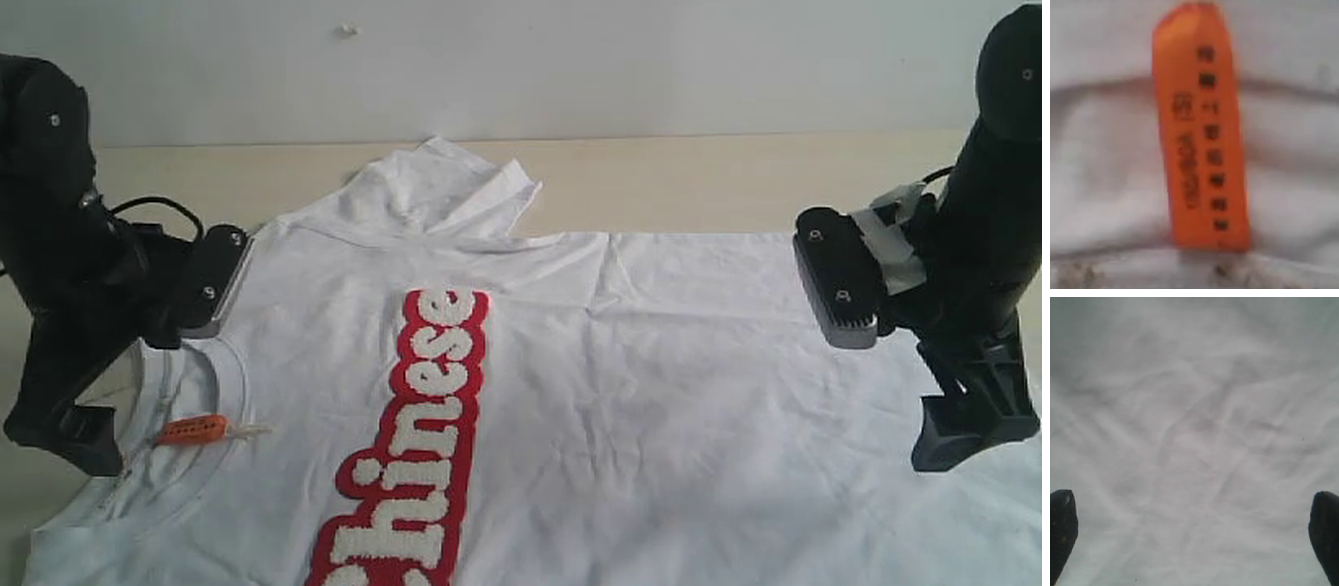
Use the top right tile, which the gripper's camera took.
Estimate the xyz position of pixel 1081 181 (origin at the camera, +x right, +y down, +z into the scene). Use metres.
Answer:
(-0.021, 0.007, 0.132)

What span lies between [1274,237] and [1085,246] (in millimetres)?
36

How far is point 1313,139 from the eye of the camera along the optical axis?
131mm

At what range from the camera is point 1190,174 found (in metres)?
0.121

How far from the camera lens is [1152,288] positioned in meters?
0.140

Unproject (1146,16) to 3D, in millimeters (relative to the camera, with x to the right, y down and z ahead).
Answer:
(-8, -22, 123)

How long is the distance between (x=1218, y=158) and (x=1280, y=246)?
0.027 m

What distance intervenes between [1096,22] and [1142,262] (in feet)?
0.152

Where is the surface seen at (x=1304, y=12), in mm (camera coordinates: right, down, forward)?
(18, -22, 124)

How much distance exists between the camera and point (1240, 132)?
130 millimetres

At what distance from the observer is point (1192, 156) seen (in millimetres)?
119

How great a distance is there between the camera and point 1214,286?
14.0 cm

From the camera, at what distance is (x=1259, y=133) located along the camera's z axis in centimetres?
13.0

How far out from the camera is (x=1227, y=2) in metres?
0.123

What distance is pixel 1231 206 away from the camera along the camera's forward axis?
0.125 m
